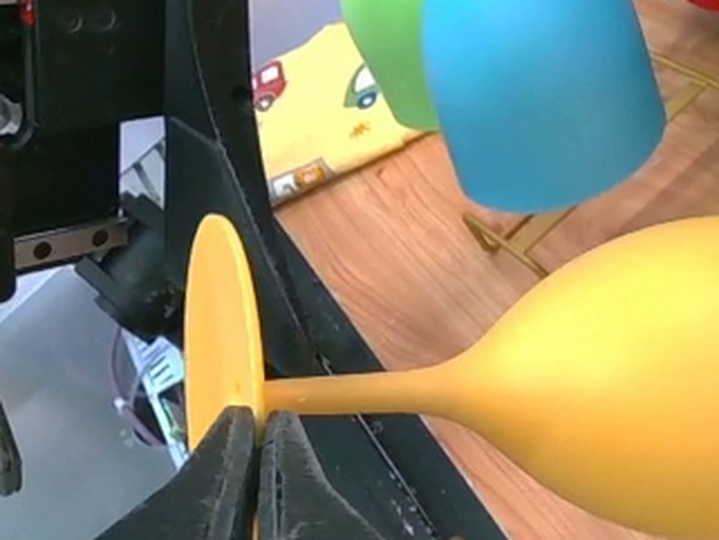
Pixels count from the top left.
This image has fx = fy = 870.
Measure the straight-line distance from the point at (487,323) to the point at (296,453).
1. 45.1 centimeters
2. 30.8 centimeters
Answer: 1
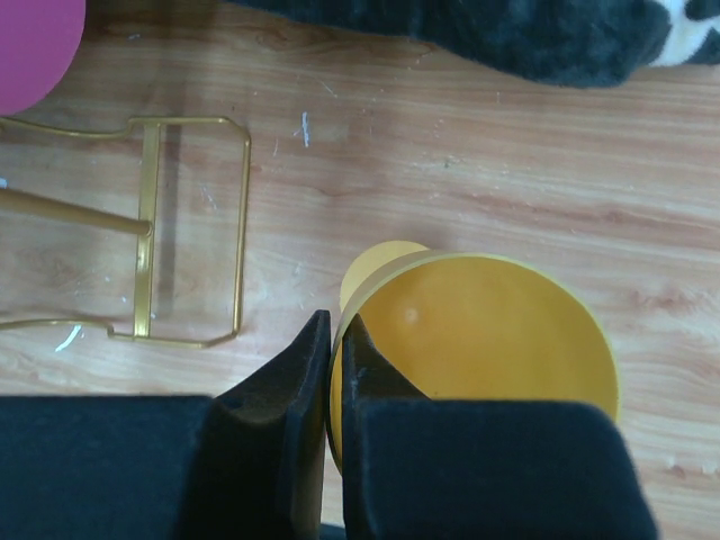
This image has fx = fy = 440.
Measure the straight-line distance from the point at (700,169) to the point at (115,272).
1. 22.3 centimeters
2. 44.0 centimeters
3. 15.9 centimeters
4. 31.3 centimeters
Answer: 2
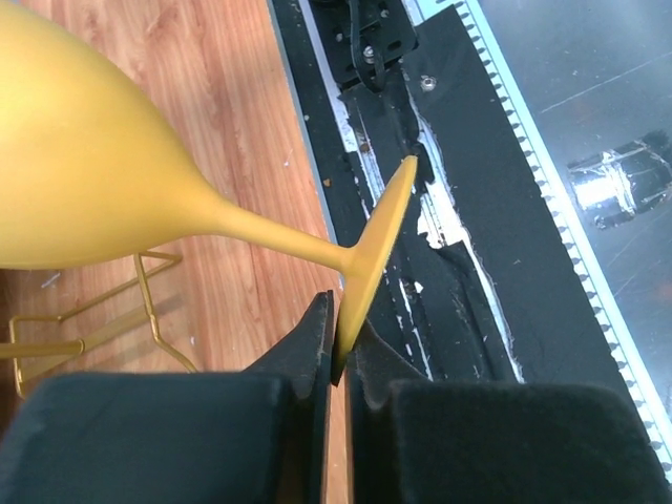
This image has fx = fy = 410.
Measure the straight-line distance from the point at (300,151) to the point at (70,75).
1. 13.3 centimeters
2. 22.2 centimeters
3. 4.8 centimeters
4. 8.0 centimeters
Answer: 2
